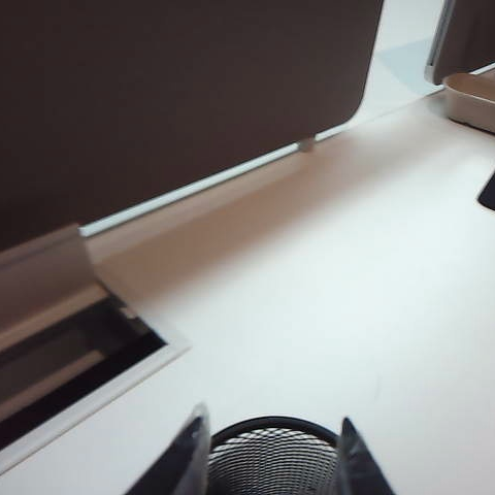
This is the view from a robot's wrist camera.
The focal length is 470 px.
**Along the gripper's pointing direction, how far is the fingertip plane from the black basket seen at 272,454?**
About 7.7 cm.

